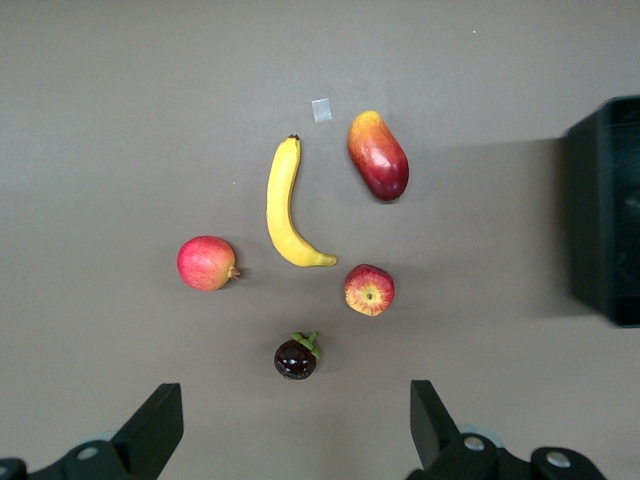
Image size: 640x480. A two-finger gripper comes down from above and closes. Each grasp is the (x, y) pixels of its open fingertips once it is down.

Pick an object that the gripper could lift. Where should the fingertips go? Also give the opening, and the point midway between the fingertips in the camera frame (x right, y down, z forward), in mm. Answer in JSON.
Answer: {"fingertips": [[351, 175], [404, 139]], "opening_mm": 84, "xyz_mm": [73, -116, 520]}

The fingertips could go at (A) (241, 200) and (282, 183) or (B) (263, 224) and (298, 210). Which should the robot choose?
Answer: B

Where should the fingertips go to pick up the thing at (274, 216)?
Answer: [[262, 218], [300, 206]]

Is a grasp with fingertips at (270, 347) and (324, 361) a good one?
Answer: Yes

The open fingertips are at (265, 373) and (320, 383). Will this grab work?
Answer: No

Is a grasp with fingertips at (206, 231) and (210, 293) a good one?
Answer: Yes

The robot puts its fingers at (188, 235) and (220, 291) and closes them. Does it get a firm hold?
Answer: Yes

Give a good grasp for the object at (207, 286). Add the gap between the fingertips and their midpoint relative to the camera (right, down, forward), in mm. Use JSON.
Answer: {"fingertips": [[189, 235], [225, 288]], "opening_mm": 90, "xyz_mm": [-162, 25, 542]}

